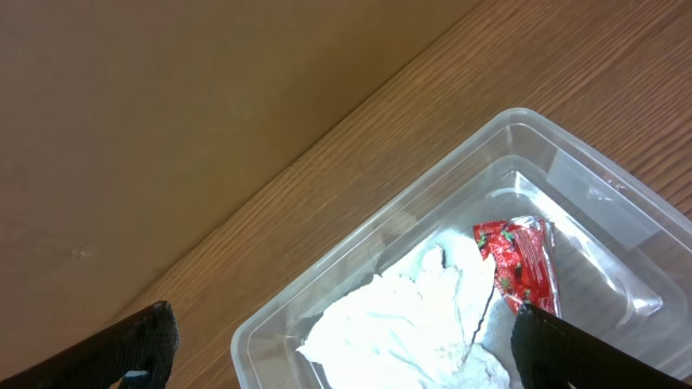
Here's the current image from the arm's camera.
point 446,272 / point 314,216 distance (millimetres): 181
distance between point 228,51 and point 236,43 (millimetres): 10
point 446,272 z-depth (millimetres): 319
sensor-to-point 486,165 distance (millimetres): 339
